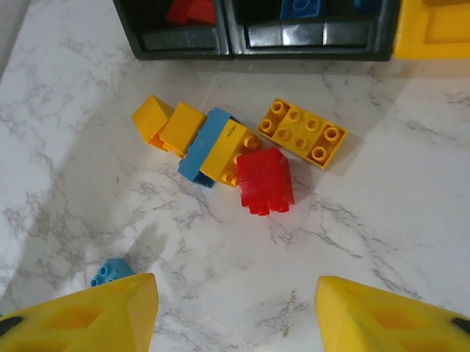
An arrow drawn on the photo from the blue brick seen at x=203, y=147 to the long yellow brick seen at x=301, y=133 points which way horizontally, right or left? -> right
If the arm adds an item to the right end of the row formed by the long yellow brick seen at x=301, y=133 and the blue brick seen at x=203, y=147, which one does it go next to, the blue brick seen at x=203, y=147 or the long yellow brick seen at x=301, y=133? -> the long yellow brick
